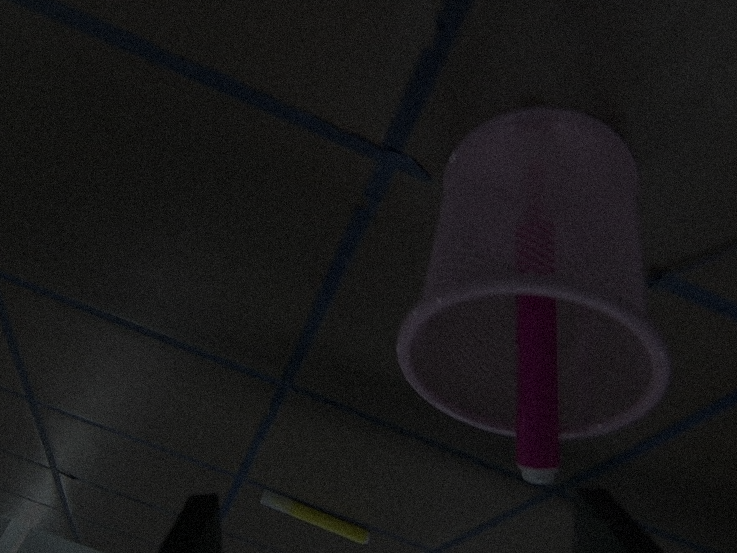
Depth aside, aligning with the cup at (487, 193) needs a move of 3.7 cm to the right and 8.8 cm up.
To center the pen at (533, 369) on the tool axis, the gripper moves 5.3 cm to the right and 2.6 cm up.
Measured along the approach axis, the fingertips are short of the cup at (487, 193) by 5.9 cm.
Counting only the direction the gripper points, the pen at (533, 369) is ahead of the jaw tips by 5.1 cm.
